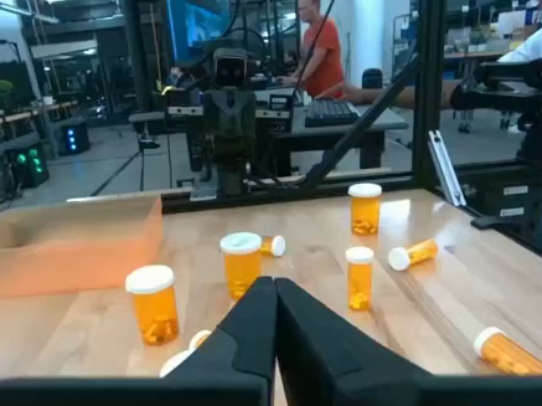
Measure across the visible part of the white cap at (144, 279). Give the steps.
Real size ~ 4.4 cm
Endpoints: (127, 279), (173, 279)
Size in the image = 173 - 127 = 46 px
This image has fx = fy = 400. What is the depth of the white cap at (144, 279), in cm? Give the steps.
Distance = focal length * real size / size in the image = 400 * 4.4 / 46 = 38.3 cm
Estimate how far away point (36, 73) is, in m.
4.906
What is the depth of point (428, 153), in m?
0.727
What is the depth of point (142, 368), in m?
0.358
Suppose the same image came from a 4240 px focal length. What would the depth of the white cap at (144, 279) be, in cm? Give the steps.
Distance = focal length * real size / size in the image = 4240 * 4.4 / 46 = 405.6 cm
